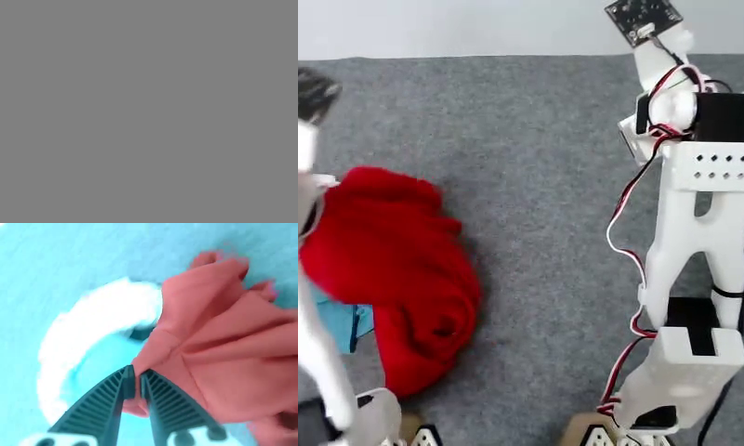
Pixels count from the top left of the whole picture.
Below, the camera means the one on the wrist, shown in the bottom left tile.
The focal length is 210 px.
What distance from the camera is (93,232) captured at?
334mm

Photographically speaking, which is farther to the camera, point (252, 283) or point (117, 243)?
point (117, 243)

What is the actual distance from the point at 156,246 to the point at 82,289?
134 millimetres

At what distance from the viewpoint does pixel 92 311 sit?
291 millimetres

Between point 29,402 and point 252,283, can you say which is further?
point 29,402

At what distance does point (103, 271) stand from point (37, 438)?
29.0 cm

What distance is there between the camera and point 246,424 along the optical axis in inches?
10.14

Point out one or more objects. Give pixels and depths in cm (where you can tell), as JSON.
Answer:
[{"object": "red shirt", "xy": [218, 357]}, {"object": "light blue cloth", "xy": [100, 363], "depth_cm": 24.7}]

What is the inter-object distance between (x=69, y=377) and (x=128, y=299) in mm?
131

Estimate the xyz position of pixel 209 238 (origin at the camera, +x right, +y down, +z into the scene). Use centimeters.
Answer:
(8.2, -12.8, 28.1)

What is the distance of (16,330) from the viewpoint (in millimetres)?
380

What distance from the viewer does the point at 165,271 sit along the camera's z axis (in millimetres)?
298

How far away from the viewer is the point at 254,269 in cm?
26.4

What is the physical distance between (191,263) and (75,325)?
0.182 meters

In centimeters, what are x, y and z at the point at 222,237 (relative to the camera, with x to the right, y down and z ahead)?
(9.7, -12.8, 27.6)

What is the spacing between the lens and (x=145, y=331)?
11.71 inches

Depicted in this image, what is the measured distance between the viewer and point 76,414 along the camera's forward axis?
0.291 feet

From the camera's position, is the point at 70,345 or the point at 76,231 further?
the point at 76,231
